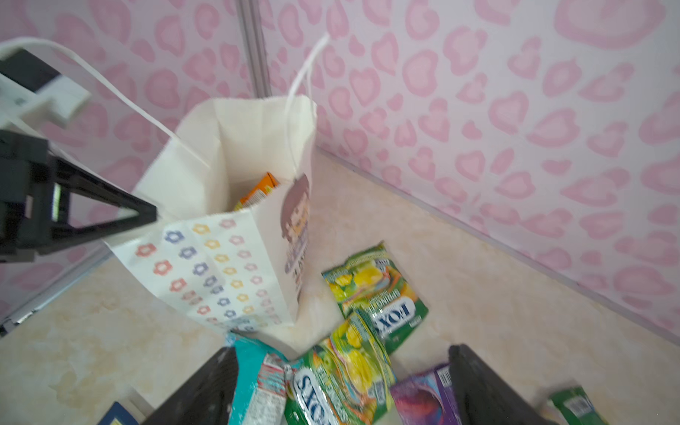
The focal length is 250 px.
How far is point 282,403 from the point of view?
1.053ft

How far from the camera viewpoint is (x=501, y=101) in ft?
1.346

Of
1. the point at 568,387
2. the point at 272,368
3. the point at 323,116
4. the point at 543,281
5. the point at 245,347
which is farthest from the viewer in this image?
the point at 323,116

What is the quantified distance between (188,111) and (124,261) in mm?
469

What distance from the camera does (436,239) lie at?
1.765 ft

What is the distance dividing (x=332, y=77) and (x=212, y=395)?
59.0 cm

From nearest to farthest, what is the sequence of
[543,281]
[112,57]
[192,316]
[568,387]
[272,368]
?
[192,316], [272,368], [568,387], [112,57], [543,281]

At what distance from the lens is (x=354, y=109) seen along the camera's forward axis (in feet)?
1.895

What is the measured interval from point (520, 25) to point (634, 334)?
0.543m

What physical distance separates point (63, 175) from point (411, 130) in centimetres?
51.3

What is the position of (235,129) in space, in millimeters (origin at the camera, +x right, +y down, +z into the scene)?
(-137, -101, 330)

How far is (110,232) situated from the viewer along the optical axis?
0.210 meters

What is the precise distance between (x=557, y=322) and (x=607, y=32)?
426 millimetres

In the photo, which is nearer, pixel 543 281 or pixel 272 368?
pixel 272 368

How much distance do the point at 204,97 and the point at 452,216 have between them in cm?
63.6

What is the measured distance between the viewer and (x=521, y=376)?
1.299ft

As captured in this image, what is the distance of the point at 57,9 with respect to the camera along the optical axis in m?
0.358

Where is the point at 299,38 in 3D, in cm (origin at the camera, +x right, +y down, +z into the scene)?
(-8.8, -35.4, 55.0)

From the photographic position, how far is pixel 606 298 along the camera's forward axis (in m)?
0.497

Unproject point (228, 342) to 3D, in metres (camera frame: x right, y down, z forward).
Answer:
(-0.168, 0.183, 0.372)

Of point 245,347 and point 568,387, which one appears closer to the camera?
point 245,347

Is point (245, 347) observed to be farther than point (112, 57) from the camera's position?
No

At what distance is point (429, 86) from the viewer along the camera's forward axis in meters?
0.459
